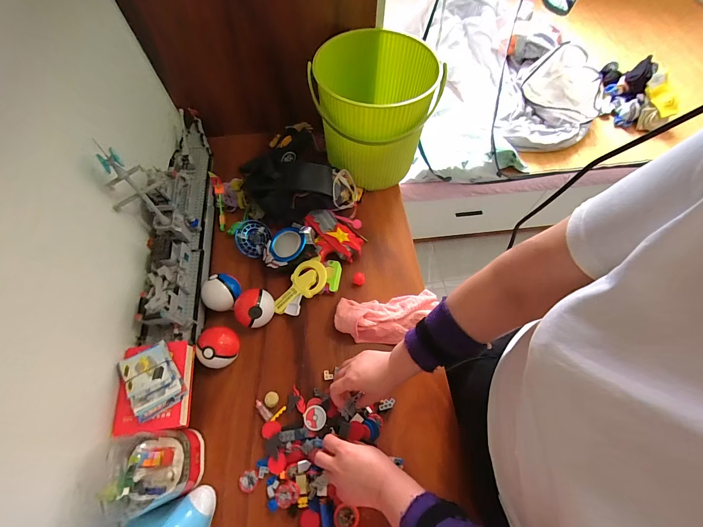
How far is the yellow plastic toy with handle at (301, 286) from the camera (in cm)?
65.0
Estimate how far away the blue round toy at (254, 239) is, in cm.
69.1
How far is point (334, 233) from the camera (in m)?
0.690
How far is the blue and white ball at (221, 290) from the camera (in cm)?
63.2
